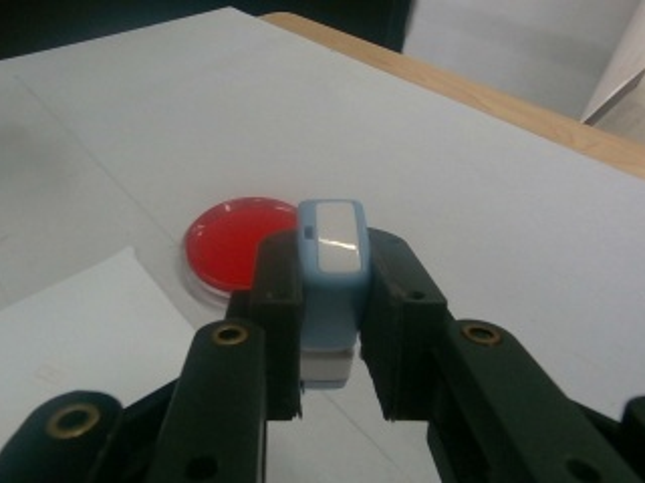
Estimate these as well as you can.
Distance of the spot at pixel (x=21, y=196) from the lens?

0.283 m.

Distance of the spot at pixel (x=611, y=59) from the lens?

1.393 m.

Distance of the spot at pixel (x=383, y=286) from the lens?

0.079 m.

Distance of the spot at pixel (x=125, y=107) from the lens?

0.377 m.

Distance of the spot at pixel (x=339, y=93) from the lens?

0.418 m.

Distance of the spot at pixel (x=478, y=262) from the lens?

0.267 m.

